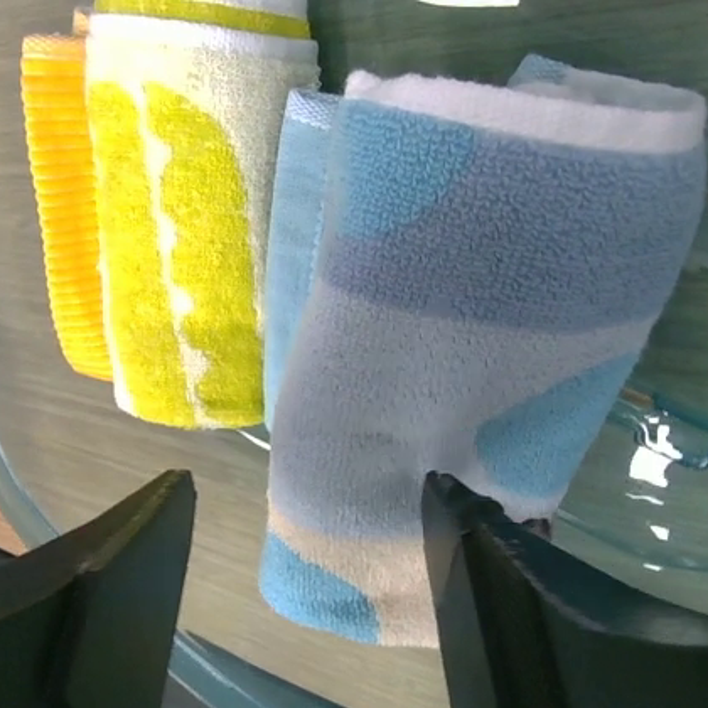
> What is the Euclidean distance from the gripper fingertips to the yellow towel at pixel x=51, y=66? Use a full sentence.
The yellow towel at pixel x=51, y=66 sits 135 mm from the gripper's fingertips.
> Hey, is the hand aimed at the light blue towel at pixel x=309, y=110 to within about 20 mm? Return a boolean.
False
> what's the forward distance to the light blue towel at pixel x=309, y=110 from the fingertips along the gripper's pointing direction
Use a full sentence.
Only counting the approach direction, the light blue towel at pixel x=309, y=110 is forward of the fingertip plane by 62 mm.
